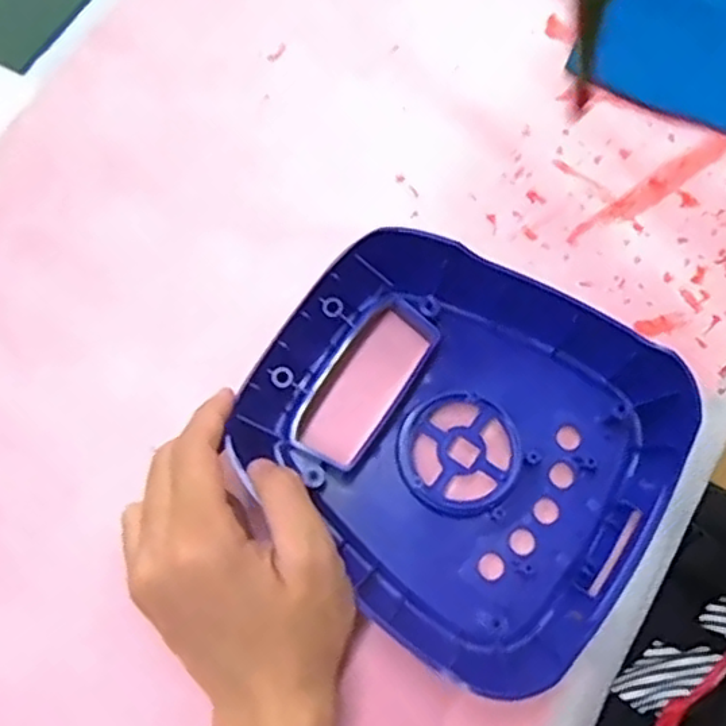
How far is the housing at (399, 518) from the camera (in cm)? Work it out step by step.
Edge pixels: (266, 350), (636, 570)
Real size ≈ 19.4 cm
Size in the image = sqrt((636 - 266)^2 + (570 - 350)^2) = 430 px
Focal length ≈ 780 px
Depth = focal length * real size / size in the image = 780 * 19.4 / 430 = 35.2 cm
